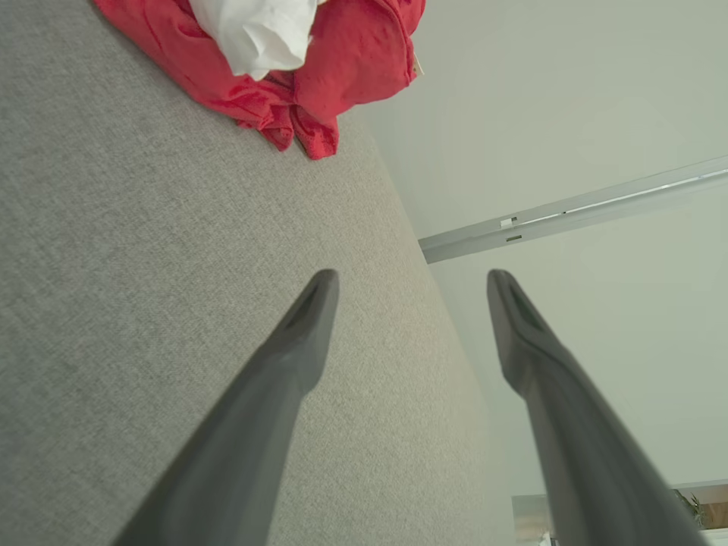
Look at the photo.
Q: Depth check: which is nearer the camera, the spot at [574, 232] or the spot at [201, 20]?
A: The spot at [201, 20] is nearer.
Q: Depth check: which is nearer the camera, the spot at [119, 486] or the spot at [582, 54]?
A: The spot at [119, 486] is nearer.
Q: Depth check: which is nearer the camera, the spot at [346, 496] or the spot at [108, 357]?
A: The spot at [108, 357] is nearer.
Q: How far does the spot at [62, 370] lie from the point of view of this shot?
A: I'd say 137 mm.
